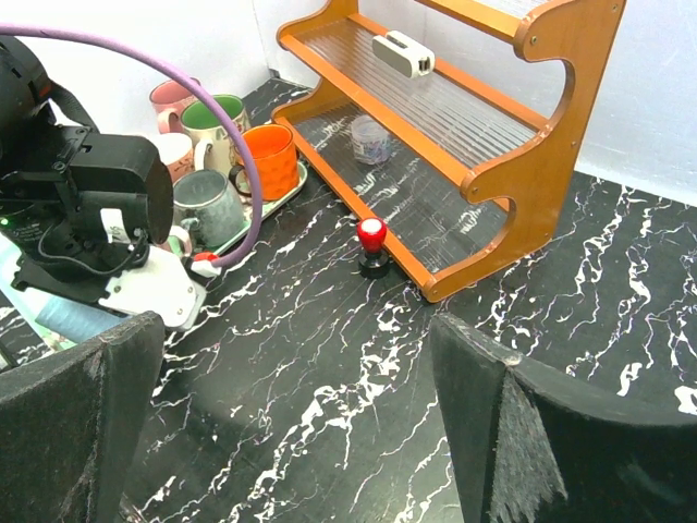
Question: Tell me if pixel x=71, y=411 is beyond 69 mm from the camera. (Y/N)
Answer: Y

Question: Camera distance of pixel x=90, y=21?
Answer: 730 mm

Question: Pixel x=329, y=439 — depth?
Answer: 473 mm

Question: Pixel x=366, y=185 and pixel x=249, y=349: which of them is farther from the lens?
Answer: pixel x=366, y=185

